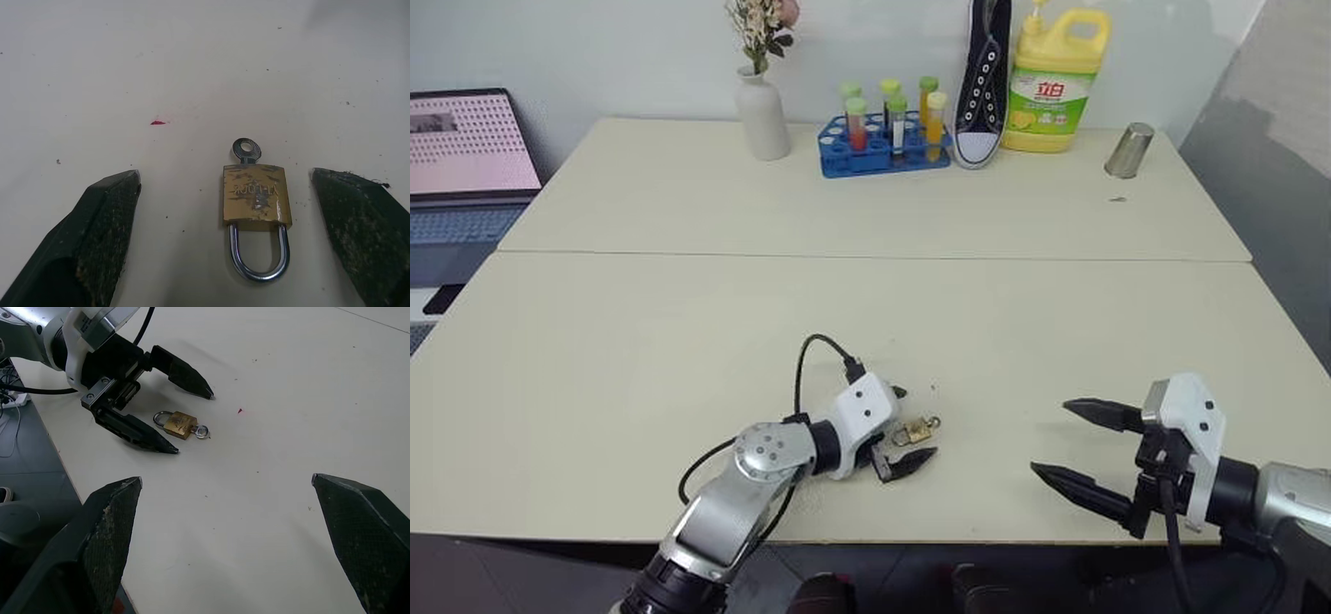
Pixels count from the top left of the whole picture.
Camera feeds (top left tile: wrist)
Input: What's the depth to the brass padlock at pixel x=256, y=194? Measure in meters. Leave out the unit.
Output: 0.091
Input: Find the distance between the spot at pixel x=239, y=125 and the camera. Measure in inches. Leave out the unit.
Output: 4.8
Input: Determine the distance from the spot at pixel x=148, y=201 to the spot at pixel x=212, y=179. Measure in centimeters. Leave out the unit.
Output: 2.8
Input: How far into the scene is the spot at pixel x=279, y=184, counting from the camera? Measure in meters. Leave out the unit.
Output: 0.094
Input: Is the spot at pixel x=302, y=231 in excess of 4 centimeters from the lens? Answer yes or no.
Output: yes
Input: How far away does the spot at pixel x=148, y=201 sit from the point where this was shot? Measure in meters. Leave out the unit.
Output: 0.101
